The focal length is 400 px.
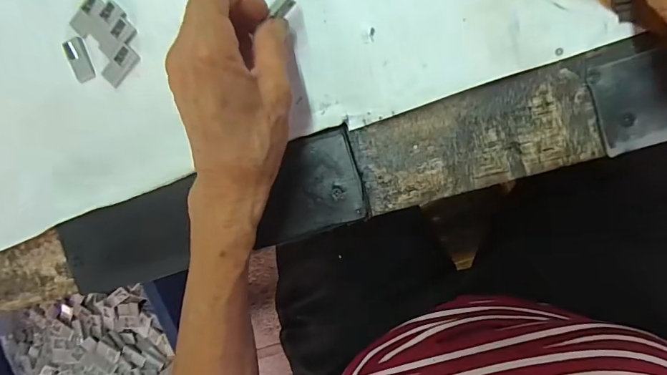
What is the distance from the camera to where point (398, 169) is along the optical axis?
0.252 metres

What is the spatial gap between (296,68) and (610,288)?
0.963ft

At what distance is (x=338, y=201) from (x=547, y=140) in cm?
12.9

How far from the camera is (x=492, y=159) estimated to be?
244 mm

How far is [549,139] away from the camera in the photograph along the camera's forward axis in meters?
0.238

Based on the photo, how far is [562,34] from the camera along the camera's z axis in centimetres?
22.8

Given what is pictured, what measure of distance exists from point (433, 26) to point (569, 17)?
0.075m

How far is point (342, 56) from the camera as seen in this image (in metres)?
0.248

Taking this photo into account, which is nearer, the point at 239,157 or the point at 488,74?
the point at 239,157

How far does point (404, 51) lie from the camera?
0.781 ft

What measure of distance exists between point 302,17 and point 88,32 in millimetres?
150

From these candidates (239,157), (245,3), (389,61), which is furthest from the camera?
(389,61)

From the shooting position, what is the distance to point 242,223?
0.208m

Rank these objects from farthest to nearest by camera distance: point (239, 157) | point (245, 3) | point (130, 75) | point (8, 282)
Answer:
point (8, 282), point (130, 75), point (245, 3), point (239, 157)

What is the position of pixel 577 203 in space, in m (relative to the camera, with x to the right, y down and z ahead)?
(0.203, 0.013, 0.335)

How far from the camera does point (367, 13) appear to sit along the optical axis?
241 millimetres

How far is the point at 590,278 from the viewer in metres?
0.325

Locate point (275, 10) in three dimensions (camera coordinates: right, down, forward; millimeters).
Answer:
(-33, -102, 231)

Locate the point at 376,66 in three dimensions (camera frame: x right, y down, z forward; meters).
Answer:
(0.026, -0.073, 0.243)

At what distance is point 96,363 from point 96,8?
392 millimetres

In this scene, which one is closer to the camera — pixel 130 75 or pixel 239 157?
pixel 239 157

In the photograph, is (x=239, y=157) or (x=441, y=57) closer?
(x=239, y=157)

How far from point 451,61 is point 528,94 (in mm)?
50
